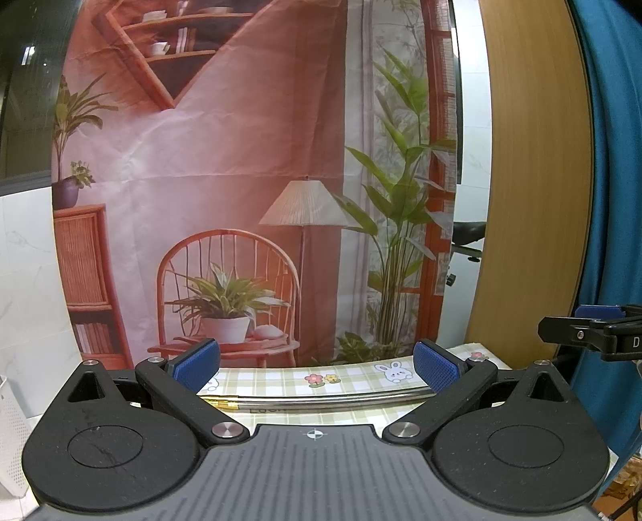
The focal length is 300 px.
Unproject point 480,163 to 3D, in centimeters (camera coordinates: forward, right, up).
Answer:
(120.0, 77.3, 50.5)

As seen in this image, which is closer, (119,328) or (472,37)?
(119,328)

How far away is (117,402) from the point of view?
6.1 cm

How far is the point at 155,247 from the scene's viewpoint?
0.703 m

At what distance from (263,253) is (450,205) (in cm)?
59.0

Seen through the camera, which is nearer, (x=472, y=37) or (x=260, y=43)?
(x=260, y=43)

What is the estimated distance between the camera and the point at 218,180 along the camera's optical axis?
69.9cm

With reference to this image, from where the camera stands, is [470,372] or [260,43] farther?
[260,43]

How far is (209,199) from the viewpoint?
0.706m

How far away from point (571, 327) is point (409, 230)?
0.736 meters

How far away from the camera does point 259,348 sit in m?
0.854

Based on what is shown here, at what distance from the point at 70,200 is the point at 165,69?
1.420 feet

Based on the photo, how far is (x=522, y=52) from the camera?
0.516 metres

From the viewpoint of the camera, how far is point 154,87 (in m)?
0.583

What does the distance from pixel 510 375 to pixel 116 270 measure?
85.9 cm

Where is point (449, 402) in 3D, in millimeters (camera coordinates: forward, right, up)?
(70, 36, -36)

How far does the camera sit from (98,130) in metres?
0.573

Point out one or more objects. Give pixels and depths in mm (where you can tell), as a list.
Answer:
- white perforated basket (12, 432)
- wooden panel (533, 180): 612 mm
- green checked cloth (353, 379): 661 mm
